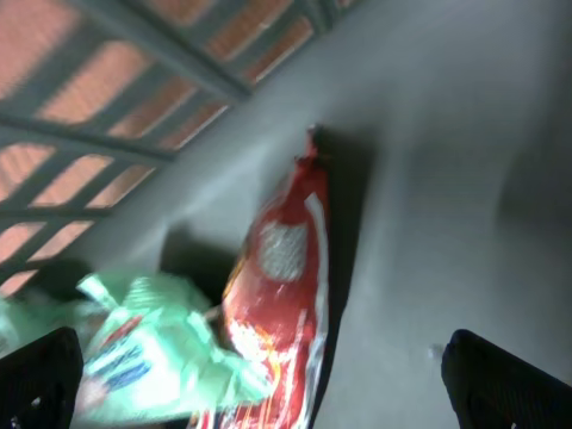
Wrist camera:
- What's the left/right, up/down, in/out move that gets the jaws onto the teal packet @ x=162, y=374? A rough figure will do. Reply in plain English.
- From the current fingertip position, the teal packet @ x=162, y=374 is reached by moving 3 cm left, 3 cm down and 2 cm forward.
